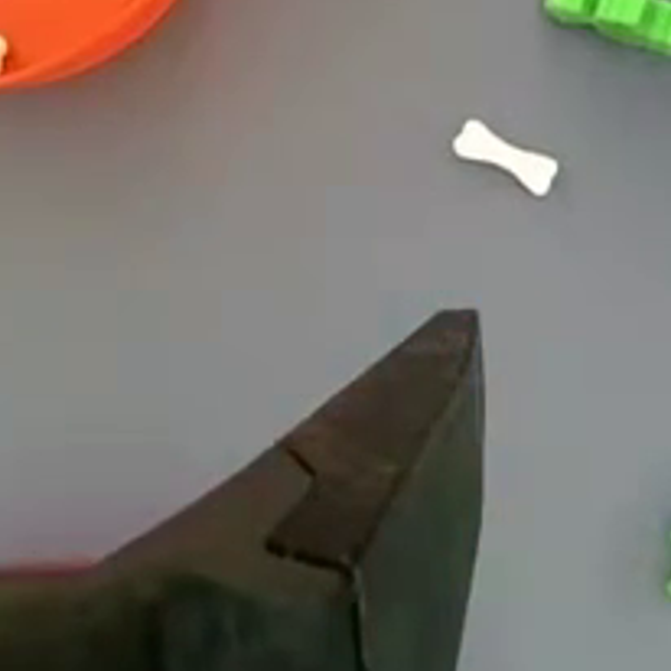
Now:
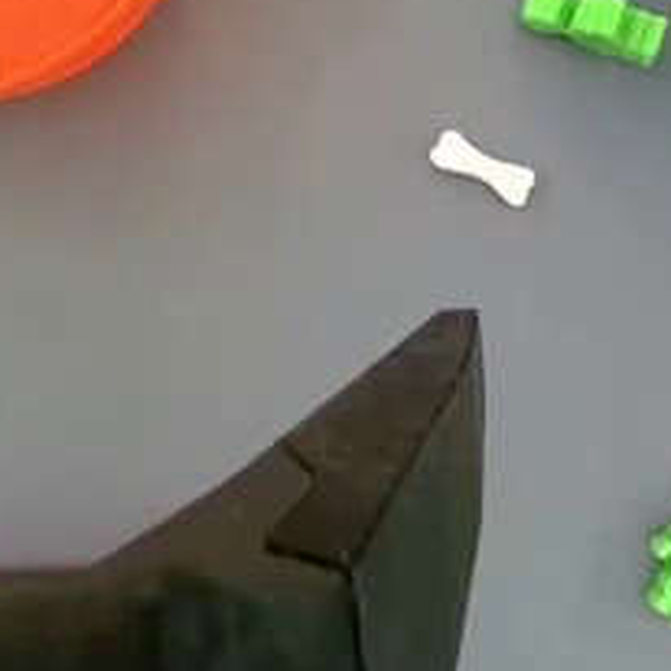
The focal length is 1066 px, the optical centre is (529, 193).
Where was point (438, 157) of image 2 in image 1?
[460, 147]
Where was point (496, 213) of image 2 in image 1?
[517, 203]
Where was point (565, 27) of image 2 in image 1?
[589, 16]
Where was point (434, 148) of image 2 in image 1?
[457, 137]
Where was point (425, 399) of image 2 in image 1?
on the gripper
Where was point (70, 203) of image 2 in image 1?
[96, 190]
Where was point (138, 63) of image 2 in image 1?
[164, 51]
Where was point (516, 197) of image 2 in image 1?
[539, 186]
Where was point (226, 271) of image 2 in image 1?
[250, 259]
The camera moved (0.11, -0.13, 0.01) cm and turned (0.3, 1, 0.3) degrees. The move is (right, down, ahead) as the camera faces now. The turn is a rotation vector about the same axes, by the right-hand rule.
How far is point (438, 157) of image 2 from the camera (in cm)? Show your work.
In image 1: (460, 147)
Lens distortion: small
Corrected for the turn = (460, 147) rotated by (-0.3, -1, -0.3) degrees = (441, 153)
Disparity in y = 153 - 157 = -4 px, too small to triangulate
Estimated depth ≈ 25.3 cm
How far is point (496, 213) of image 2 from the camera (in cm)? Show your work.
In image 1: (517, 203)
Lens distortion: small
Corrected for the turn = (517, 203) rotated by (-0.3, -1, -0.3) degrees = (498, 209)
Disparity in y = 209 - 213 = -4 px, too small to triangulate
Estimated depth ≈ 25.7 cm
